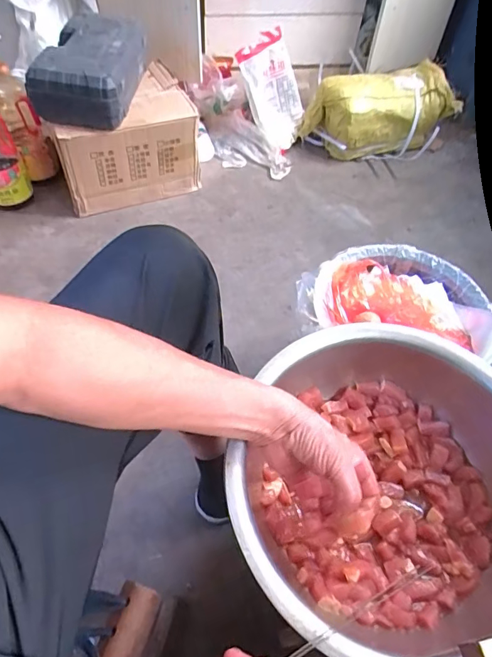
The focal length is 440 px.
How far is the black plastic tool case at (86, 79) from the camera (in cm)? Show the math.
Edge pixels: (26, 72), (144, 72)
True span ~ 26.3 cm
Span in pixels = 144 - 26 = 118 px
Distance from the camera = focal length * true span / span in pixels = 440 * 26.3 / 118 = 98.1 cm
